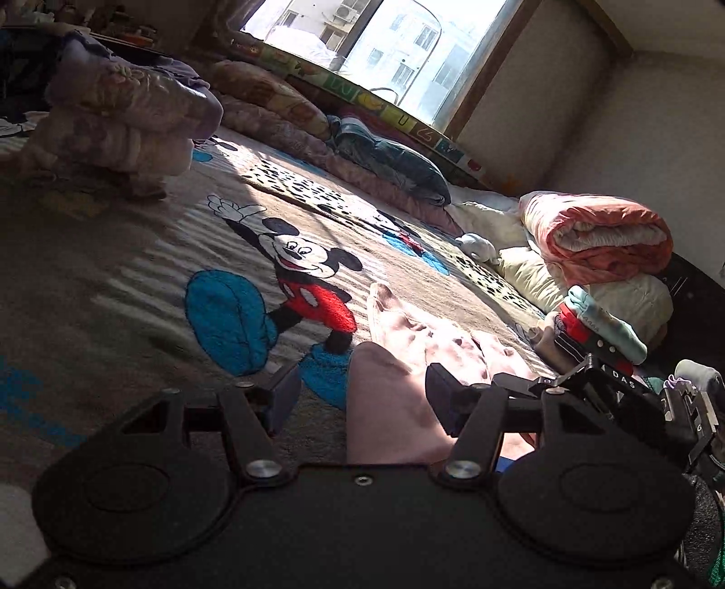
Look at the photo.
Between pixel x=300, y=322 and pixel x=191, y=203, the one closer to the camera is pixel x=300, y=322.
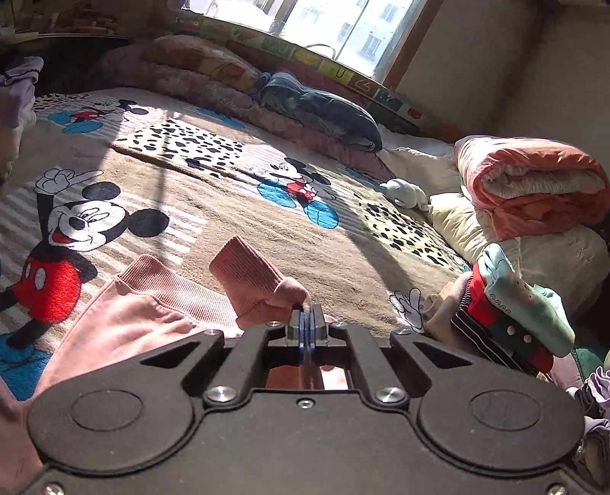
Between pixel x=540, y=241 and pixel x=169, y=332, the one closer to the camera is pixel x=169, y=332.
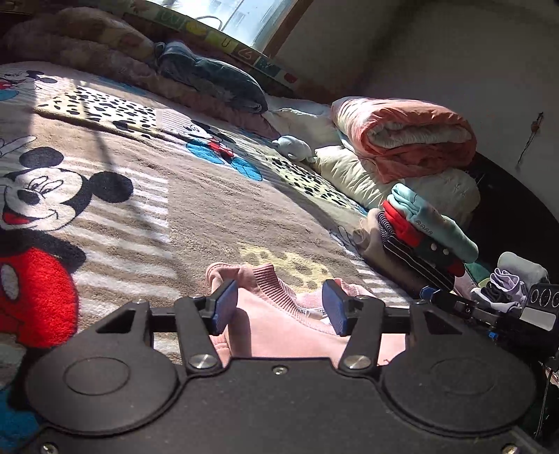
Between pixel x=490, y=300 and pixel x=299, y=274, the one closer to the camera is pixel x=299, y=274.
